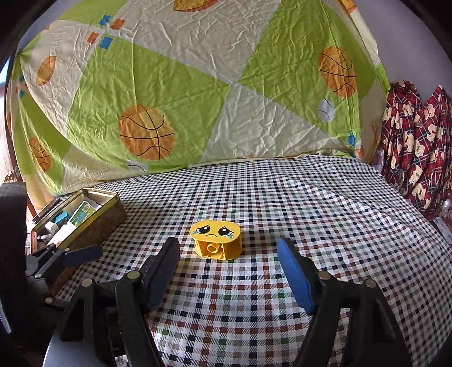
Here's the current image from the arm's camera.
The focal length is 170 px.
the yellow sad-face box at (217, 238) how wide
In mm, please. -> Roughly 56 mm.
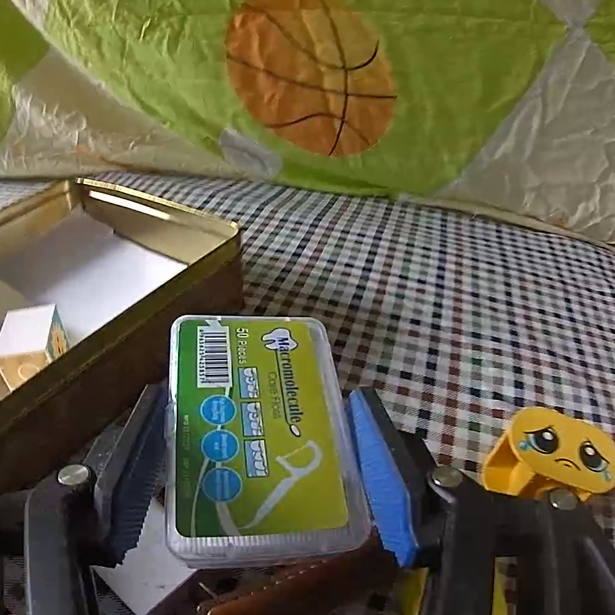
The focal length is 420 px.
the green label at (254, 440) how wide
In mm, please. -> Roughly 42 mm.
